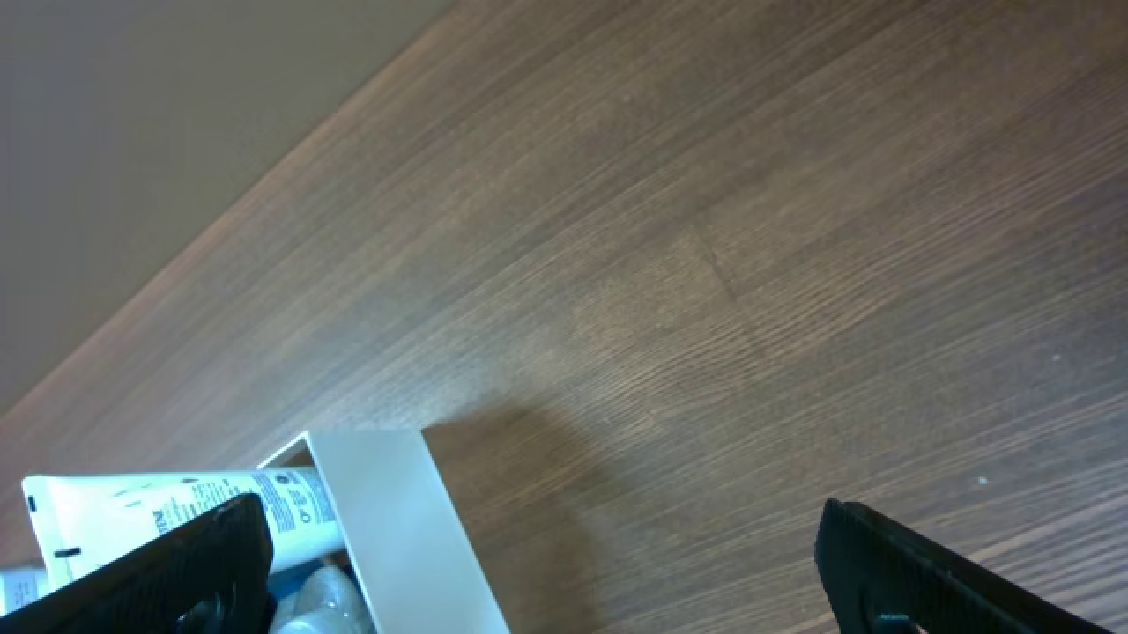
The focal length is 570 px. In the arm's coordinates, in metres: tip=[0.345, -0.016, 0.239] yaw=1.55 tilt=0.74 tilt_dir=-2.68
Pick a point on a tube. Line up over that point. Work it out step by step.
Tube: at (99, 513)
Where the gripper would land: (737, 464)
Error right in the picture ≈ -0.241 m
Error up in the picture ≈ -0.019 m
Picture right, in the arm's axes = (cos(yaw), sin(yaw)) = (cos(1.55), sin(1.55)) = (0.021, 1.000)
Picture up, in the arm's axes = (-sin(yaw), cos(yaw)) = (-1.000, 0.021)
Move = error right × picture right + error up × picture up = -0.241 × (0.021, 1.000) + (-0.019) × (-1.000, 0.021) = (0.014, -0.241) m
New position = tip + move = (0.345, -0.016) + (0.014, -0.241) = (0.359, -0.257) m
Distance to move = √(0.014² + (-0.241)²) = 0.241 m
Already lined up (within 0.02 m)? 0.241 ≥ 0.02, so no
